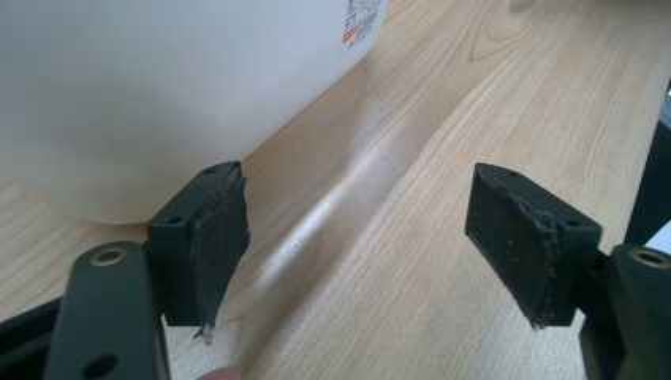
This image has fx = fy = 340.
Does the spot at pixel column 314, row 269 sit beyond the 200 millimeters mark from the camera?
No
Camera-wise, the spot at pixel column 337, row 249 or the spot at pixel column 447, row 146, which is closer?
The spot at pixel column 337, row 249
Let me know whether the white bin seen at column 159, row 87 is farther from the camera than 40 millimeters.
Yes
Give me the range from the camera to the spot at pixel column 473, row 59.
197 millimeters
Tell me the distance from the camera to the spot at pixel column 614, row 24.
230 millimeters
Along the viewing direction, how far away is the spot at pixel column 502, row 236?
89 millimeters
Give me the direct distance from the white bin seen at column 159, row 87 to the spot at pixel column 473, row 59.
175 millimeters
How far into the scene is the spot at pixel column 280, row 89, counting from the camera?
127 millimeters
